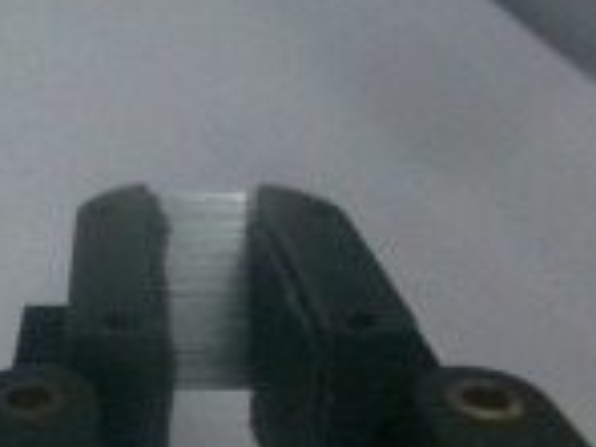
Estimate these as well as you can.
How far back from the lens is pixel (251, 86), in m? It's 0.174 metres away.
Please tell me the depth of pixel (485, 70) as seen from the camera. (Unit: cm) Depth: 18.1 centimetres.
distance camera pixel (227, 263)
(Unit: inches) Somewhere near 3.8 inches.
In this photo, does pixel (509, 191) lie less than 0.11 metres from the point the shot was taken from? Nope
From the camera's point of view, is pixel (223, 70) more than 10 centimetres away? Yep
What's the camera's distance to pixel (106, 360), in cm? It's about 7.2 centimetres away.
